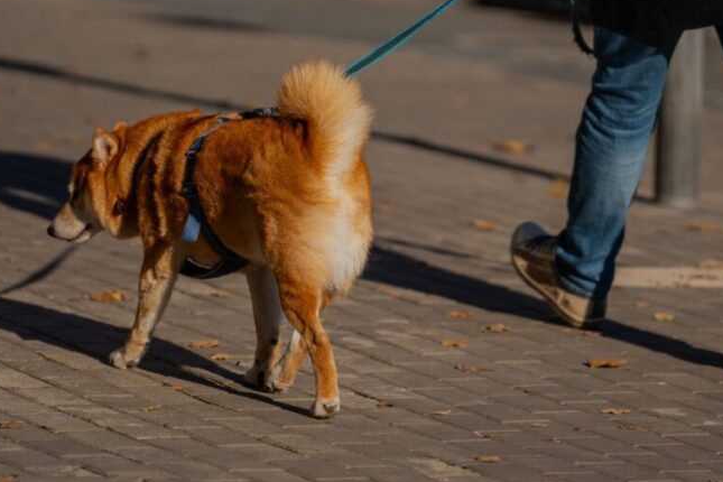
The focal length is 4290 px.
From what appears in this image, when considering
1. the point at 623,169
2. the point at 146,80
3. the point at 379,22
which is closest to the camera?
the point at 623,169

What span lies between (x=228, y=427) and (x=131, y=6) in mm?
17038

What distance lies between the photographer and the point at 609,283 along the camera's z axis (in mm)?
14132

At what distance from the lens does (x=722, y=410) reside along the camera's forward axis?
1249 centimetres

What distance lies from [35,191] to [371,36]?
9370 millimetres

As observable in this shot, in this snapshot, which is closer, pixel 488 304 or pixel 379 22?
pixel 488 304

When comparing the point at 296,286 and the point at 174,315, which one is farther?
the point at 174,315

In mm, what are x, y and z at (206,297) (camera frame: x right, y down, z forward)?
(-529, 193, 14671)

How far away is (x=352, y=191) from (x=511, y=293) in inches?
152

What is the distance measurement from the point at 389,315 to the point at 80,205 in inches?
75.4

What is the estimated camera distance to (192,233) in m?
11.9

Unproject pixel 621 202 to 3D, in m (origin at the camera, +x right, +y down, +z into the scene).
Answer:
(0.84, -0.13, 13.92)

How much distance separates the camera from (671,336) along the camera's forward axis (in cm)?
1417

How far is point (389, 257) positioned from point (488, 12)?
1357 centimetres

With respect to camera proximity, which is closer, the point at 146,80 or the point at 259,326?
the point at 259,326

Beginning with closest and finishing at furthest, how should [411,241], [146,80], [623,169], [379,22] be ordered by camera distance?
[623,169] → [411,241] → [146,80] → [379,22]

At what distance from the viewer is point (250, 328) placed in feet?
45.5

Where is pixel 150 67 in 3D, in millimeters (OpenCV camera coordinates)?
(-1171, -962, 23841)

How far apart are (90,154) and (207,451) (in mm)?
1744

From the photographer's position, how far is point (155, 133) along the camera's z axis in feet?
40.9

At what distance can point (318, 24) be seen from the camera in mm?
27805

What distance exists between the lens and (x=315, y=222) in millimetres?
11379

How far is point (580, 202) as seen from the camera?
14.0 m
